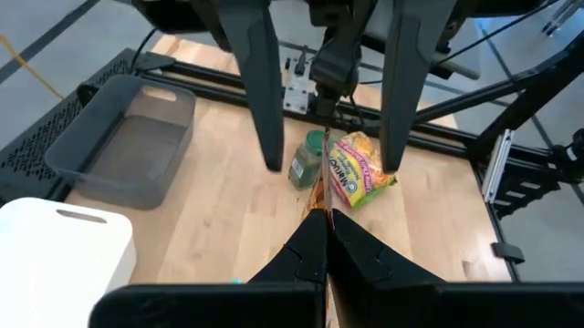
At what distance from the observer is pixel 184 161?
49.5cm

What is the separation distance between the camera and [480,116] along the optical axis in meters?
2.154

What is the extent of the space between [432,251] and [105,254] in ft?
1.609

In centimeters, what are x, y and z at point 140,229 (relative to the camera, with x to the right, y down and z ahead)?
(-21.7, 8.7, 41.3)

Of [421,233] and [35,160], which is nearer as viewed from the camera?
[421,233]

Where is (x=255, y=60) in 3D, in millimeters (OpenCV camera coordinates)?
(-14, -39, 106)

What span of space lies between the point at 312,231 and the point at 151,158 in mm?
465

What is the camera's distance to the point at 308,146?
443 mm

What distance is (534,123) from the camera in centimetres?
242.6

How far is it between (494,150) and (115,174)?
0.706m

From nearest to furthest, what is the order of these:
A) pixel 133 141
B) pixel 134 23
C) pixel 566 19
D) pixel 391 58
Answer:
1. pixel 391 58
2. pixel 133 141
3. pixel 134 23
4. pixel 566 19

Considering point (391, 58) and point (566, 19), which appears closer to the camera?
point (391, 58)

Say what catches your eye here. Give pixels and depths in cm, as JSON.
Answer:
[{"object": "white container", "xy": [59, 251], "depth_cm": 35.3}, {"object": "grey tray", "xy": [119, 137], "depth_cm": 49.2}]

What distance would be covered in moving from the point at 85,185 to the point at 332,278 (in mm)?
409

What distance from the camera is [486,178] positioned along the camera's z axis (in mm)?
608

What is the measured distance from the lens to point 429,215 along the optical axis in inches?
21.39

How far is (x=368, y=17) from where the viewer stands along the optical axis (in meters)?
0.483

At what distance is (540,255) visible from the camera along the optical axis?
162.1 centimetres
